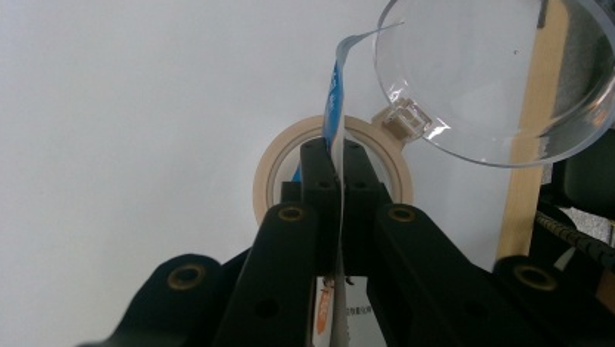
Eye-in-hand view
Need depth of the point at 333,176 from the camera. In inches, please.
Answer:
3.8 inches.
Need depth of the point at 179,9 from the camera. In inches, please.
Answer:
9.8 inches.
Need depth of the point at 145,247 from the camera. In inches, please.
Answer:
9.2 inches.
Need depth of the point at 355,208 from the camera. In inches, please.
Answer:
3.4 inches.
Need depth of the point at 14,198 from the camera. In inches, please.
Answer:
8.9 inches.
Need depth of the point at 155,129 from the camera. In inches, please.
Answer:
9.5 inches.
